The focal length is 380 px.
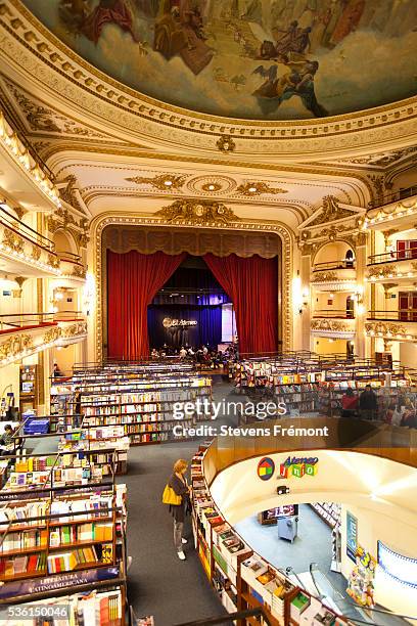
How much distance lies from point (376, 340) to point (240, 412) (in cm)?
594

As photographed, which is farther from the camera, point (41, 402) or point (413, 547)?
point (41, 402)

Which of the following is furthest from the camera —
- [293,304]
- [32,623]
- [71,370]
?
[293,304]

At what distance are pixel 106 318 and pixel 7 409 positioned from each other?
19.6 feet

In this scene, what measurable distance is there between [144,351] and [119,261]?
11.3ft

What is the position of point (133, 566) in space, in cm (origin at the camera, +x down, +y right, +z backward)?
(266, -79, -400)

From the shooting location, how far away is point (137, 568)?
3.97 m

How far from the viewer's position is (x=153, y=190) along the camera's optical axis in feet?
39.9

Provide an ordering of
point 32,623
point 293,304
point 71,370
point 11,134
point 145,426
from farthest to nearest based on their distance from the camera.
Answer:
point 293,304 → point 71,370 → point 145,426 → point 11,134 → point 32,623

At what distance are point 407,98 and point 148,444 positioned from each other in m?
9.59

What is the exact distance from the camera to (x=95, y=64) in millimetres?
7504

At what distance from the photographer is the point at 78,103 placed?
25.1ft

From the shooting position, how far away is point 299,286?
580 inches

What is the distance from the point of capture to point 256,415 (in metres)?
7.94

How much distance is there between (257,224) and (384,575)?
11263 millimetres

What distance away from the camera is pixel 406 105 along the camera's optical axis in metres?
8.79

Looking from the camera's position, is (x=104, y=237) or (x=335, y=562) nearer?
(x=335, y=562)

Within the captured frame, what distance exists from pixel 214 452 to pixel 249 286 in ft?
31.5

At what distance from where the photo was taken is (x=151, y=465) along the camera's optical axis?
6582mm

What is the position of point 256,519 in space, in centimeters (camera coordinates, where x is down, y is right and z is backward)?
(602, 139, -1111)

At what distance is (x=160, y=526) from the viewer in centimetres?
478

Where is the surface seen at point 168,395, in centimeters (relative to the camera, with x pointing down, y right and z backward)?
(173, -85, -802)

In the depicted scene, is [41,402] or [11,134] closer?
[11,134]
